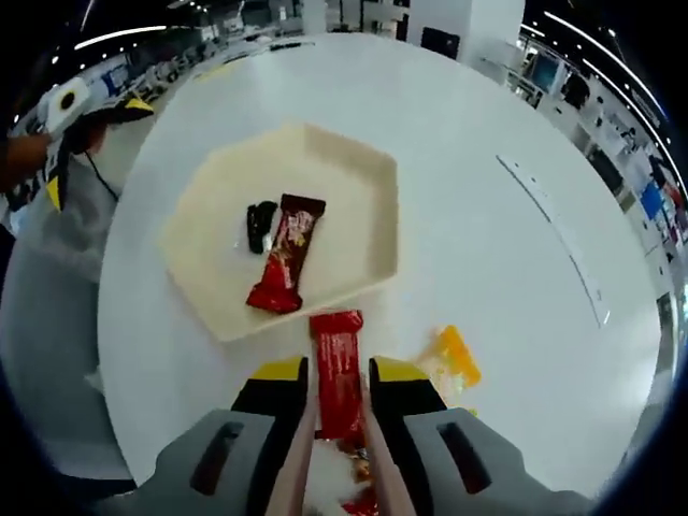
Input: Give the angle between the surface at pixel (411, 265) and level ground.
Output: roughly 0 deg
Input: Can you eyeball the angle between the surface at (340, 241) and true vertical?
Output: roughly 88 deg
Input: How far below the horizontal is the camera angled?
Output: roughly 62 deg
